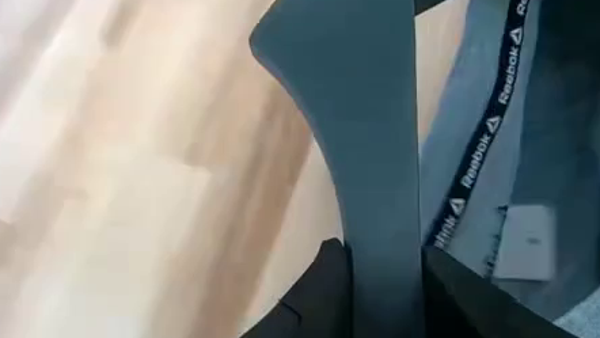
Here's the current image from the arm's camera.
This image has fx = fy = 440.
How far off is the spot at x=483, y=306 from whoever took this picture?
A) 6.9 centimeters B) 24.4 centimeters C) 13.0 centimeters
A
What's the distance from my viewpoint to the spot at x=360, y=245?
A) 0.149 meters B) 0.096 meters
B
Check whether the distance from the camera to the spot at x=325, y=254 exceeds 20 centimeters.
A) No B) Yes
A
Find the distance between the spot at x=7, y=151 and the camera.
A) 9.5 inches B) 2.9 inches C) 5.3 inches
A
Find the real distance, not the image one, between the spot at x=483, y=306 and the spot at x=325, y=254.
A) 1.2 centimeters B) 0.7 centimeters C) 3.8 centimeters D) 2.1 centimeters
C
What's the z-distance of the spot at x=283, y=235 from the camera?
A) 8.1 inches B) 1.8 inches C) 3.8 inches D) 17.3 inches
A
